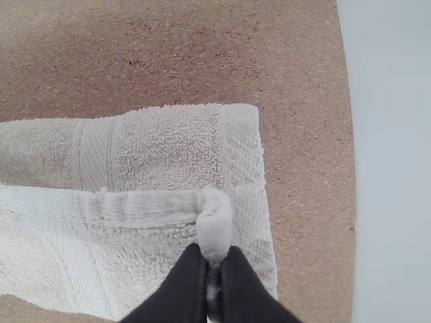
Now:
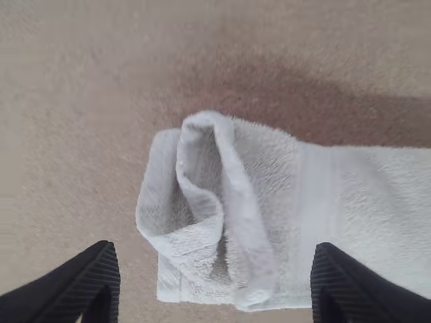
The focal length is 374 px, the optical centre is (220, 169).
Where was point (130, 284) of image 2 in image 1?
out of view
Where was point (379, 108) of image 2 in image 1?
[33, 50]
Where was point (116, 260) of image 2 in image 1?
on the gripper
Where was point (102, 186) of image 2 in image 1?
out of view
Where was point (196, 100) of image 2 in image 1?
out of view
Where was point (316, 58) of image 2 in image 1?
out of view
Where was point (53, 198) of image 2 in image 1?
out of view
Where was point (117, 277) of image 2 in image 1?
on the gripper
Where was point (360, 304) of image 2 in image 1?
on the gripper
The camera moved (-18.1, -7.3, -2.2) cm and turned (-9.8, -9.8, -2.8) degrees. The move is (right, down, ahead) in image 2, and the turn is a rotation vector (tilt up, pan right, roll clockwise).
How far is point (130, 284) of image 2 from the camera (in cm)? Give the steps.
Same point in image 1: out of view, so can't triangulate
Estimated depth: about 25.0 cm
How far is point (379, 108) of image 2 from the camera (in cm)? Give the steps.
Same point in image 1: (33, 50)
Lens distortion: too large to triangulate
Estimated depth: about 21.6 cm
